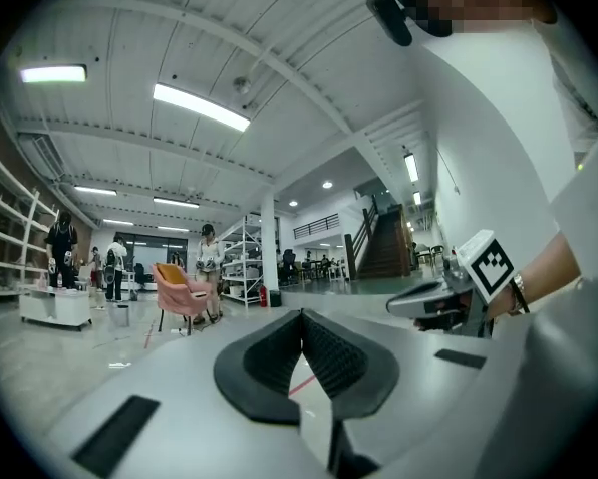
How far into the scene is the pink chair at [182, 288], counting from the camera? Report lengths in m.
Approx. 1.45 m.

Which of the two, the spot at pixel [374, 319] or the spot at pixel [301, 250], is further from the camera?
The spot at pixel [301, 250].

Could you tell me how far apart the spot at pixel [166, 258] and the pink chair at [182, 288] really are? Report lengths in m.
Approx. 4.28 m.

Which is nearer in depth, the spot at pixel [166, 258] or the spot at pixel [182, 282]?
The spot at pixel [182, 282].

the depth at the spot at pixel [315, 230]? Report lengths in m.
Approx. 5.86 m.

